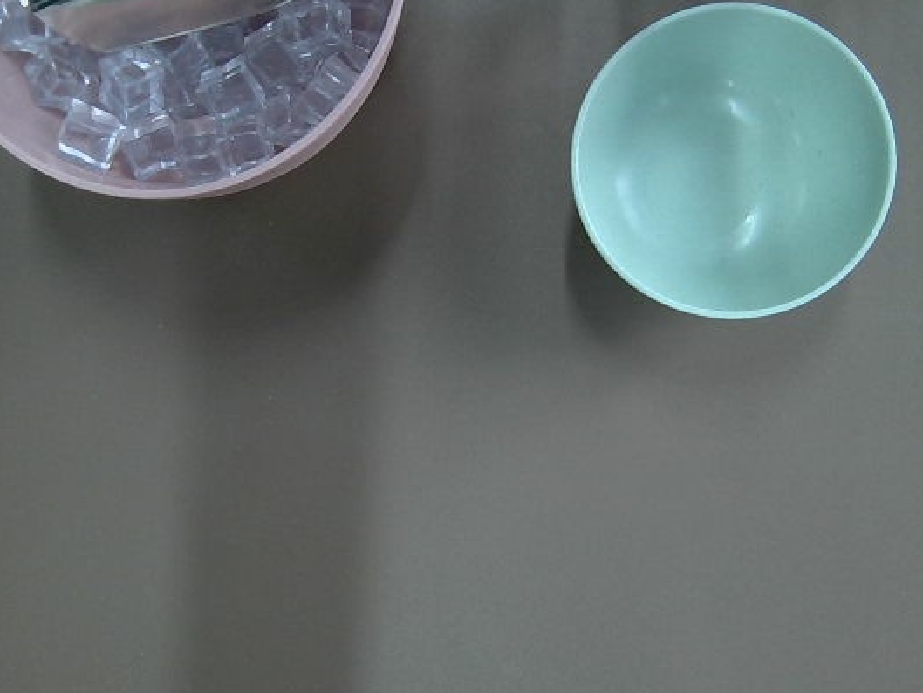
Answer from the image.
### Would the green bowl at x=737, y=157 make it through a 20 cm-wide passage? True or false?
True.

